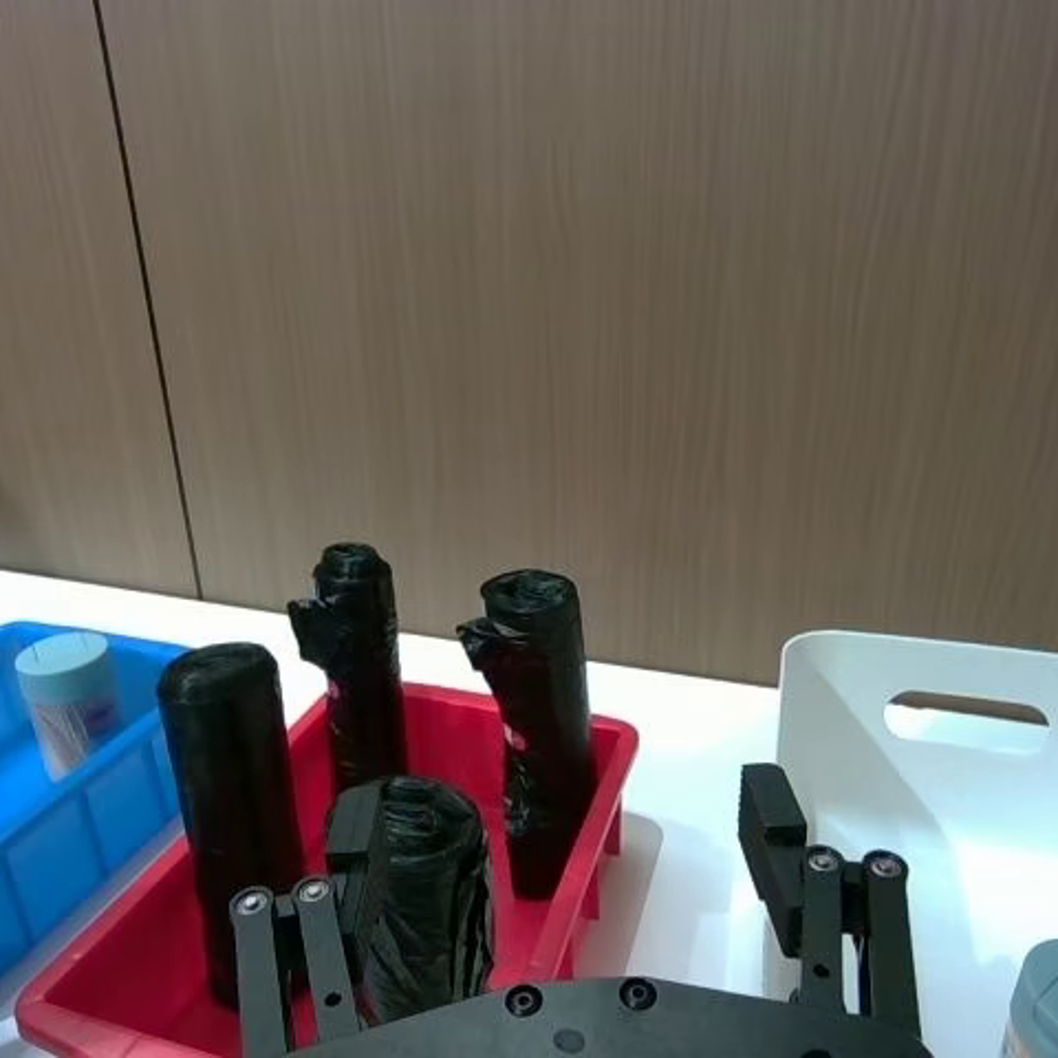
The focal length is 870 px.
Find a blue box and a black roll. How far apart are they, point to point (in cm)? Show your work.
Blue box: at (9, 865), depth ~ 38.5 cm
Black roll: at (221, 699), depth ~ 32.3 cm
Offset in the image plane ~ 14.7 cm
Depth offset = 38.5 - 32.3 = 6.2 cm
Distance = sqrt(offset in the image plane**2 + depth offset**2) = sqrt(14.7**2 + 6.2**2) = 16.0 cm
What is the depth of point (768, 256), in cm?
52.8
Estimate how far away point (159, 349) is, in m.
0.687
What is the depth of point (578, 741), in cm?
41.5
